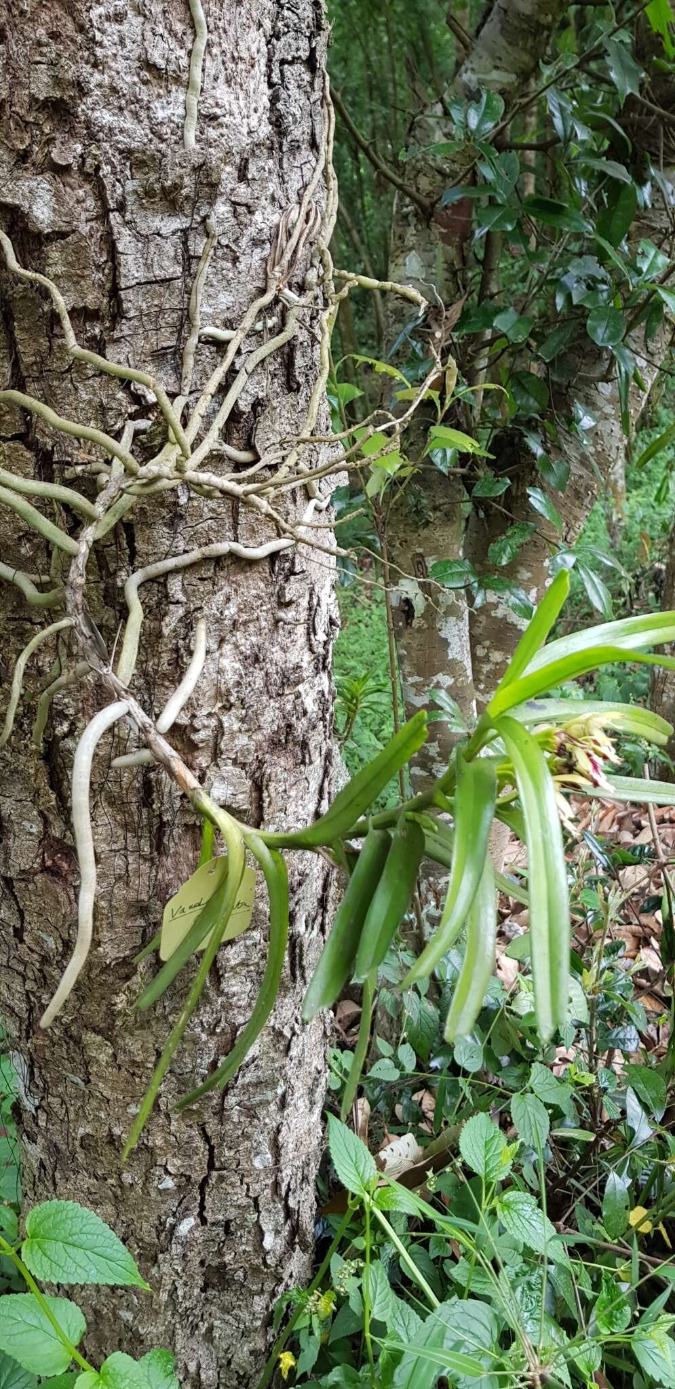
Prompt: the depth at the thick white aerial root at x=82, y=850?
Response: Approximately 641 millimeters

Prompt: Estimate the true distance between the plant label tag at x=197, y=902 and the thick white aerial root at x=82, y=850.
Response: Approximately 113 millimeters

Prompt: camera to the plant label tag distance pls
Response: Approximately 721 millimeters

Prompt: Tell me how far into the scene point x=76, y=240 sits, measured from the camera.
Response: Approximately 684 millimeters

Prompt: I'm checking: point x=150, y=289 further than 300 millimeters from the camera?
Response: Yes

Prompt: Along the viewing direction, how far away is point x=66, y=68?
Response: Approximately 653 millimeters

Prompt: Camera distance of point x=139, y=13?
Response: Approximately 655 millimeters

